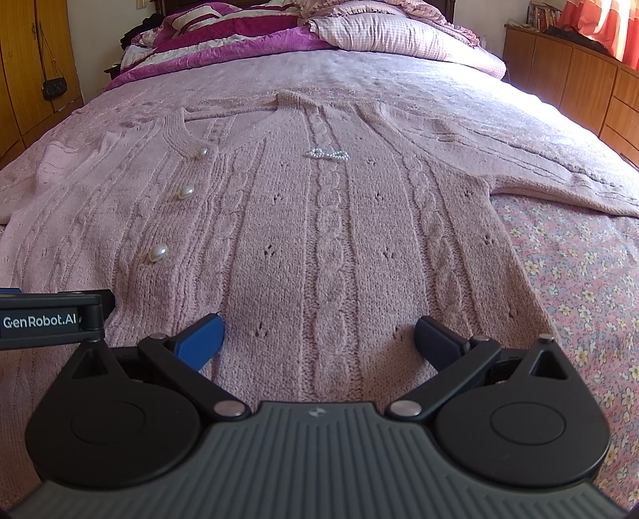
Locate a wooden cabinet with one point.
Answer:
[579, 79]

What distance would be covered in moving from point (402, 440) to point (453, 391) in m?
0.022

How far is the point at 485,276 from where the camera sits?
15.6 cm

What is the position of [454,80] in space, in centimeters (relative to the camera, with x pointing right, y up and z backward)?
(38.0, 47.2, -67.5)

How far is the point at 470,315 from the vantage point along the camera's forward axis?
0.143 meters

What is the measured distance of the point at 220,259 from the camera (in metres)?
0.172

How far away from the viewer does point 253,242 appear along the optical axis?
18.2 cm

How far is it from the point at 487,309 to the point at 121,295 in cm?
21.3

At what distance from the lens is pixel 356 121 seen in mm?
321

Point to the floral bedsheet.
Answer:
[579, 287]

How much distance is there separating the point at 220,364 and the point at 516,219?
234 millimetres

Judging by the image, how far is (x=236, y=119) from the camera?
0.345 metres

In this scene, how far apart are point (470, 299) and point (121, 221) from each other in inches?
10.02

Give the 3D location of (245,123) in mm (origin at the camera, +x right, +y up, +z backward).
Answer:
(-88, 151, -329)

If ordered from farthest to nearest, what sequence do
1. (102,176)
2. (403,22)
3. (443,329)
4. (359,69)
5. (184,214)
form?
(403,22), (359,69), (102,176), (184,214), (443,329)

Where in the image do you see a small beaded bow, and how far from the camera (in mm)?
[328,153], 262 mm

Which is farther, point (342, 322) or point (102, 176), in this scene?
point (102, 176)

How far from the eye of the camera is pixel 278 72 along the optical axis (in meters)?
0.652

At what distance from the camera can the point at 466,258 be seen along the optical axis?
169mm

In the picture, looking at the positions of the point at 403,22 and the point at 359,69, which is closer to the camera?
the point at 359,69
